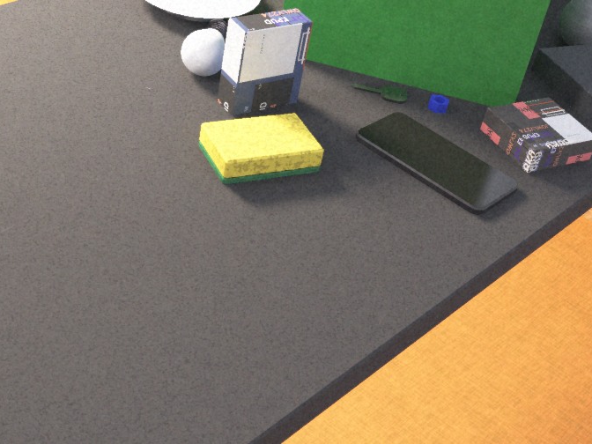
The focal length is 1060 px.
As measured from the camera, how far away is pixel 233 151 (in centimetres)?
93.1

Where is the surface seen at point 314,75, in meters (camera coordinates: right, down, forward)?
(0.019, -0.154, 1.111)

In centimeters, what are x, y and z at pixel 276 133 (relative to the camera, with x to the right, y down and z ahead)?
(-1.8, -8.1, 96.5)

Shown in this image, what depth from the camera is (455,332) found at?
1817 millimetres

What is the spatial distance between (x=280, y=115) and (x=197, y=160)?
0.304 feet

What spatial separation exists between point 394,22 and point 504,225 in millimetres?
262

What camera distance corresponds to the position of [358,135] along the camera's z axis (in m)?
1.021

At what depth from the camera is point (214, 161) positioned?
3.090ft

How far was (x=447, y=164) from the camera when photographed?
1.006 m

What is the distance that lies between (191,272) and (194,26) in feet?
1.323

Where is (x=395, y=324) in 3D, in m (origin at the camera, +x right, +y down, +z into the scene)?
(0.077, 0.080, 0.827)

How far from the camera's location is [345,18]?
3.603 feet

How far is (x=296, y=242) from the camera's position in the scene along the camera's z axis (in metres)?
0.887

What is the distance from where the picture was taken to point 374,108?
3.541ft

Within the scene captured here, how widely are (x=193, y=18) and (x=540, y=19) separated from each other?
36.7cm

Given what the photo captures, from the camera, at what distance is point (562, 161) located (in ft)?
3.447

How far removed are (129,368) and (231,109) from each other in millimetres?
351

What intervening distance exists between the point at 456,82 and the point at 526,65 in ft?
0.243
